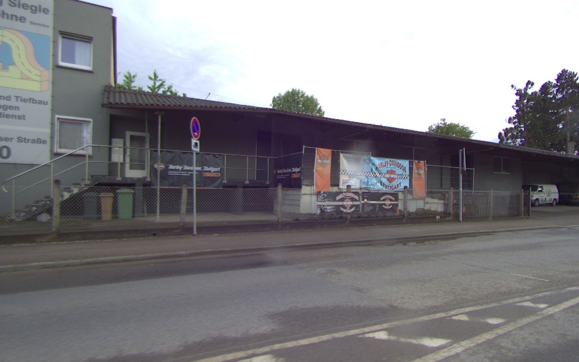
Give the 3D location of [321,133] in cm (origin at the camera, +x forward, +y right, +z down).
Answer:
(1801, 176, -256)

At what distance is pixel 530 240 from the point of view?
385 inches

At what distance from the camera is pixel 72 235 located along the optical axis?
802cm

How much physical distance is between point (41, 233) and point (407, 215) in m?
12.6

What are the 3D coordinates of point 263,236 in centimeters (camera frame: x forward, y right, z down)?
(918, -75, 152)

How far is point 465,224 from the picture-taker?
13188mm

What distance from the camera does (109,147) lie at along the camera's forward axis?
1334cm

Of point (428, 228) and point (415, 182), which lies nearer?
point (428, 228)

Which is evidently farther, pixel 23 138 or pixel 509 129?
pixel 509 129

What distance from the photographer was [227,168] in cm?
1537

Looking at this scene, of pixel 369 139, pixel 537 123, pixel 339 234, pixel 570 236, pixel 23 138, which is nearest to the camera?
pixel 339 234

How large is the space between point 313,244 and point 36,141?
10945mm

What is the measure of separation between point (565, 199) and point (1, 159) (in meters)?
42.0

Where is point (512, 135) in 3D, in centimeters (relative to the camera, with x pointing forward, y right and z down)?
(6030, 4141, -806)

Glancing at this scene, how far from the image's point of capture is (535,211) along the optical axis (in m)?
21.1

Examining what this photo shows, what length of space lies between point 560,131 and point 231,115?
6191 centimetres

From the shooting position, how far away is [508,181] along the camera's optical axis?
27.0 metres

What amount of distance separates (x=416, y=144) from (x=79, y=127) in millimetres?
19148

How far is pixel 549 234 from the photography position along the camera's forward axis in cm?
1135

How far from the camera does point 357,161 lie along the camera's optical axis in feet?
45.5

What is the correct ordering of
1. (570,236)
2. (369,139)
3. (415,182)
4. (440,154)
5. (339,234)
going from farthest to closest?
1. (440,154)
2. (369,139)
3. (415,182)
4. (570,236)
5. (339,234)

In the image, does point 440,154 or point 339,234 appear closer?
point 339,234

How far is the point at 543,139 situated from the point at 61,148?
225 ft
